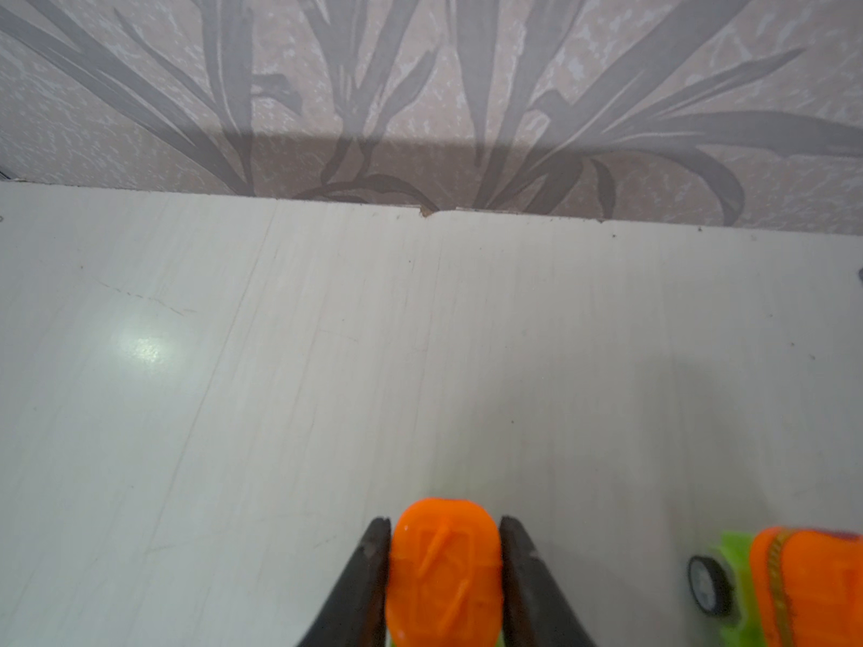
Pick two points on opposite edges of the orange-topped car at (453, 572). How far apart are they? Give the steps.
Actual size ≈ 2.4 cm
Edge pixels: (389, 572), (501, 572)
Size in the image = 501 − 389 = 112 px
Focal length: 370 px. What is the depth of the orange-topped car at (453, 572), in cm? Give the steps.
Distance from the camera = focal length × actual size ÷ size in the image = 370 × 2.4 ÷ 112 = 7.9 cm
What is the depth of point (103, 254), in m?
0.17
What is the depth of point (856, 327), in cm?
13.1
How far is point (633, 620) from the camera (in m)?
0.10
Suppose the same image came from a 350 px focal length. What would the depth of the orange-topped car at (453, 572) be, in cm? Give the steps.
Distance from the camera = focal length × actual size ÷ size in the image = 350 × 2.4 ÷ 112 = 7.5 cm
